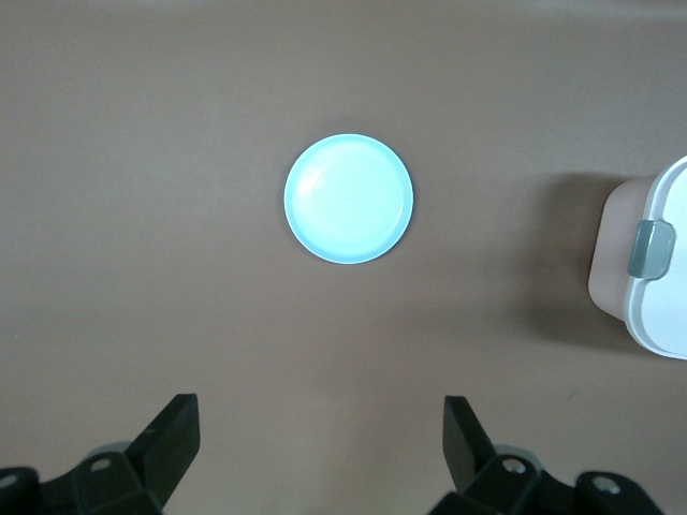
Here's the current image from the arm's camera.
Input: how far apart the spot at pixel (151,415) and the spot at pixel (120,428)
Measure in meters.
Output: The distance is about 0.058 meters.
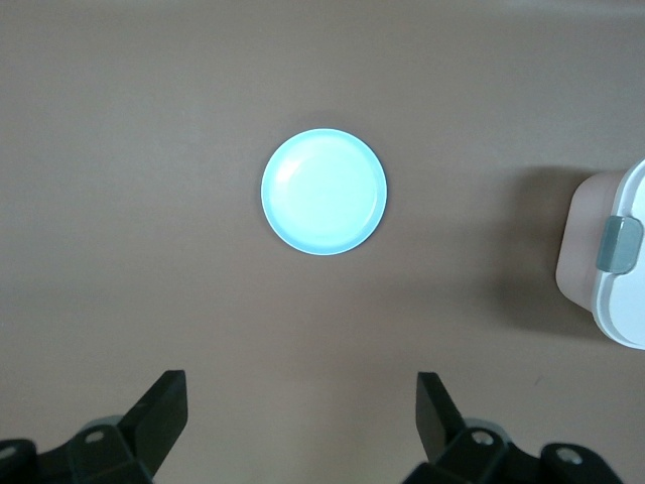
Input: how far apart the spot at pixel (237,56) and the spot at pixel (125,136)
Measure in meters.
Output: The distance is about 0.207 meters.
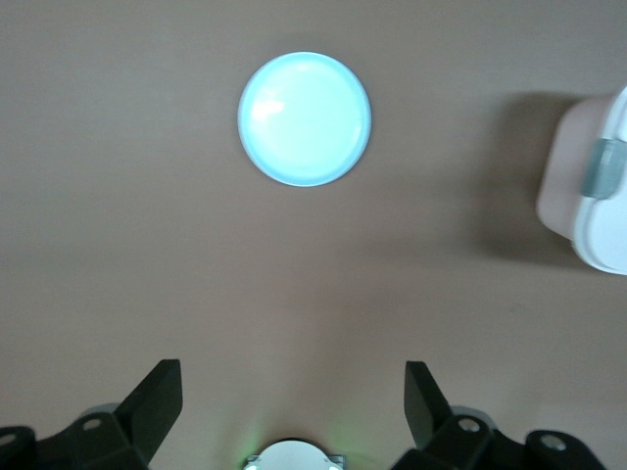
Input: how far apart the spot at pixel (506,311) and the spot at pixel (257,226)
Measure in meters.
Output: The distance is about 0.439 meters.
